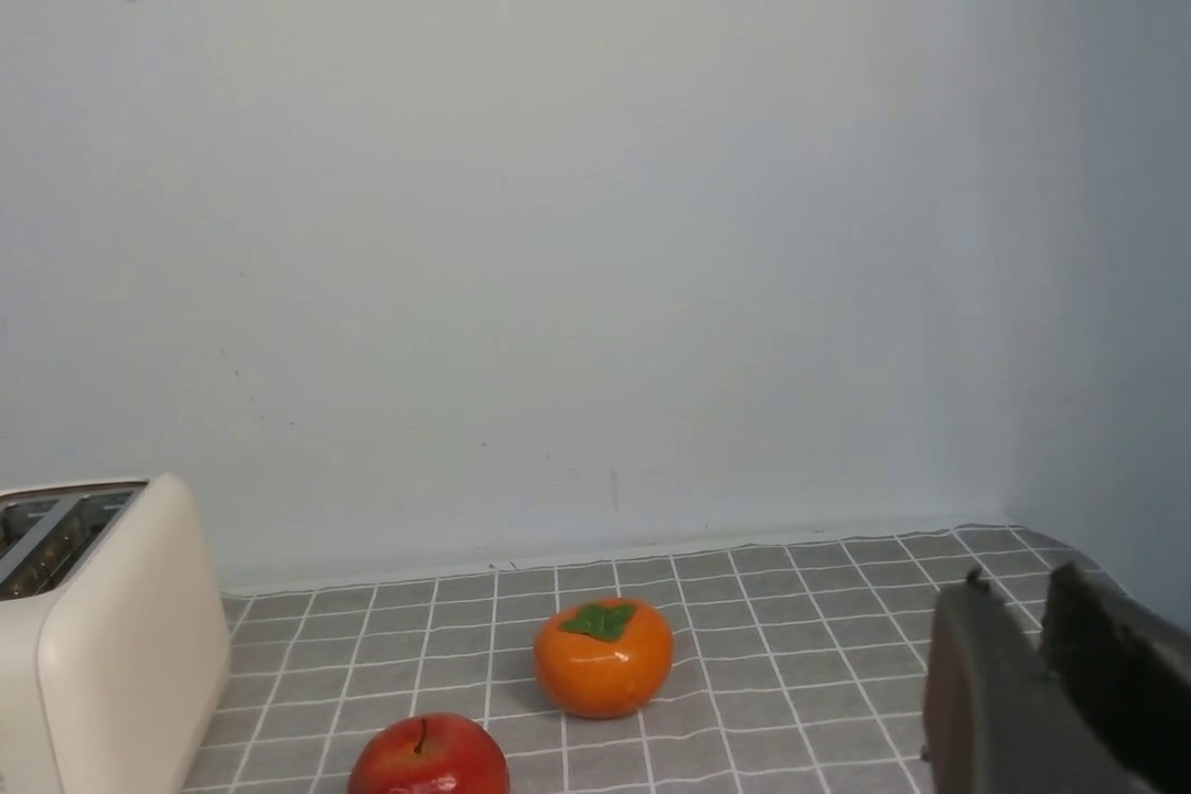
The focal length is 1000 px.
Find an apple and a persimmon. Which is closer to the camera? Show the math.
Apple: at (429, 757), depth: about 49.2 cm
Persimmon: at (604, 656), depth: about 59.2 cm
Comparison: 49.2 < 59.2
Closer to the camera: apple
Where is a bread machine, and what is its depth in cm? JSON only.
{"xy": [55, 629], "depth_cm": 43.5}
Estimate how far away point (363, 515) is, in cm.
80.3
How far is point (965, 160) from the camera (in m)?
0.742
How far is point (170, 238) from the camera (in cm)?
71.4
